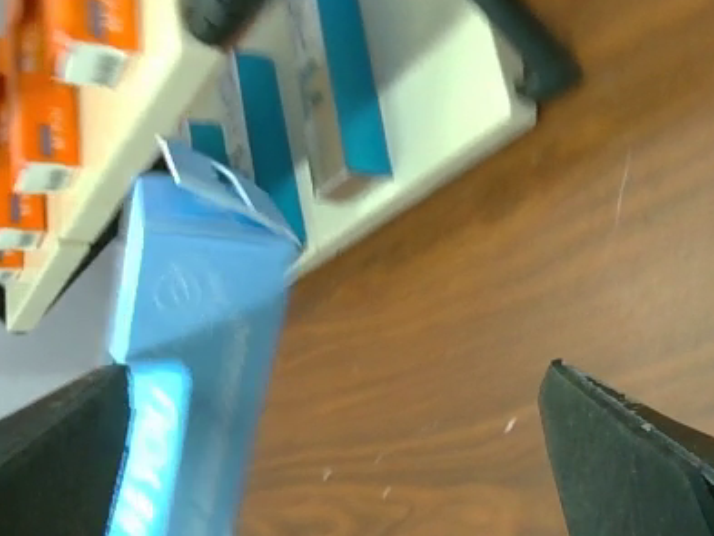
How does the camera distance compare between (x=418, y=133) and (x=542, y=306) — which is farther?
(x=418, y=133)

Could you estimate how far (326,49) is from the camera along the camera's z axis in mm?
513

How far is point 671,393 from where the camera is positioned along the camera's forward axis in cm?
36.5

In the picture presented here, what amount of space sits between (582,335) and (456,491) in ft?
0.516

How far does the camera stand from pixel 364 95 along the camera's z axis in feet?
1.703

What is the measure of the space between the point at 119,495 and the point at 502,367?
33.5 centimetres

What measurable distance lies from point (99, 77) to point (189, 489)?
0.254 meters

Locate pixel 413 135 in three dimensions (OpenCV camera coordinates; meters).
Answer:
(0.038, -0.090, 0.494)

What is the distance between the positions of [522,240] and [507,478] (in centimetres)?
15.3

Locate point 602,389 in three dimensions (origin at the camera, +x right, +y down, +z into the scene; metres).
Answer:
(0.043, 0.021, 0.124)

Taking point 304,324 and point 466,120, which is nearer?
point 466,120

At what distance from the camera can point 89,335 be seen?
81.7cm

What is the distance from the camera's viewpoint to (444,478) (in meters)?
0.507

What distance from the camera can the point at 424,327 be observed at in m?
0.525

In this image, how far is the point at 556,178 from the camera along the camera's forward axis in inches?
16.79

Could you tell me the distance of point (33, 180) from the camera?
437 mm

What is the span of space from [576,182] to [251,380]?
1.002ft

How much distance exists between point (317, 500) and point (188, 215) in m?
0.553

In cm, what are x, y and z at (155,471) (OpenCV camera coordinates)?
(-4.6, 4.6, 16.0)

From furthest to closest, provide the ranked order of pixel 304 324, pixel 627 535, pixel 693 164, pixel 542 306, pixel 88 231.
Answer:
pixel 304 324 → pixel 88 231 → pixel 542 306 → pixel 693 164 → pixel 627 535

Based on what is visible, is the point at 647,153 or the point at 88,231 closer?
the point at 647,153

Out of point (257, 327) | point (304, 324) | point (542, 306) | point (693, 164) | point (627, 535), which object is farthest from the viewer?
point (304, 324)

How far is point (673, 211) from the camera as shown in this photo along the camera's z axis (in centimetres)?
36.7
